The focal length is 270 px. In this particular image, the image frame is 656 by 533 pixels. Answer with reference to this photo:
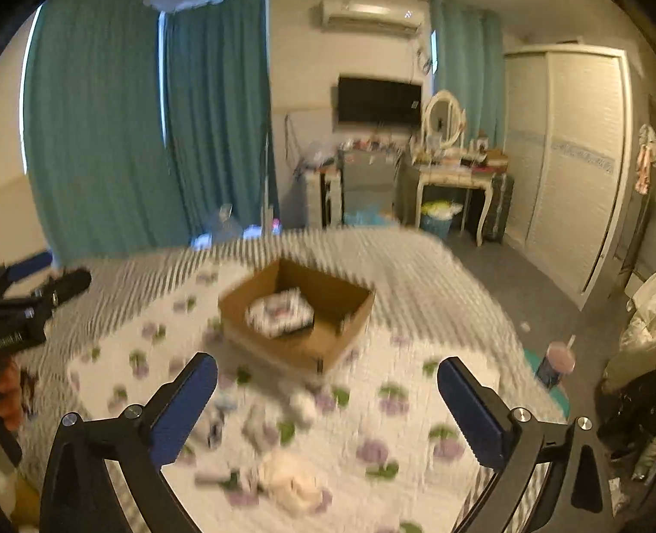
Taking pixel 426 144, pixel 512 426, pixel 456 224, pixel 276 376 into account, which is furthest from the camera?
pixel 456 224

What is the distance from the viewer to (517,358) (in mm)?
413

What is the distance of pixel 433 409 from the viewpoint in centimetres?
35.9

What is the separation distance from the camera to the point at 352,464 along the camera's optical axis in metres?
0.300

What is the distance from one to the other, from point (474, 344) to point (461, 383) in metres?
0.459

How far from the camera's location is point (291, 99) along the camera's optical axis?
75.06 inches

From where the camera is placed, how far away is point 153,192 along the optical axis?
5.407ft

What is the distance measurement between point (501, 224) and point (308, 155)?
189.8 cm

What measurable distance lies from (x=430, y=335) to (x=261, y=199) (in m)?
2.118

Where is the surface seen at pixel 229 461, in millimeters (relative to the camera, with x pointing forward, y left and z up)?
(298, 149, -289)

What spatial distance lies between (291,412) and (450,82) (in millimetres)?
2684

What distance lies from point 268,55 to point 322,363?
7.859 ft

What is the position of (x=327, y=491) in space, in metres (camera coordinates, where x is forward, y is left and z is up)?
(0.264, 0.001, -0.302)

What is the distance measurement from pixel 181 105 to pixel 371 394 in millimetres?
2513

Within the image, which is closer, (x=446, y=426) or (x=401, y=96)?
(x=446, y=426)

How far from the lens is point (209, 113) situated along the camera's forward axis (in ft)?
6.106

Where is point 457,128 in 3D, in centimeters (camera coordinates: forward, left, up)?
(202.0, -119.7, 130.2)

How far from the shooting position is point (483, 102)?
189.6cm

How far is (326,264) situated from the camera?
2.346 ft

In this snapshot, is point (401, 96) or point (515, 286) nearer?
point (515, 286)

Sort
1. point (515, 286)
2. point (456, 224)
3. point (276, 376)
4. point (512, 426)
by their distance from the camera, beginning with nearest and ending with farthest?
point (512, 426)
point (276, 376)
point (515, 286)
point (456, 224)

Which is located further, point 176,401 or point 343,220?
point 343,220

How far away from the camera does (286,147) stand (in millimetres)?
2105
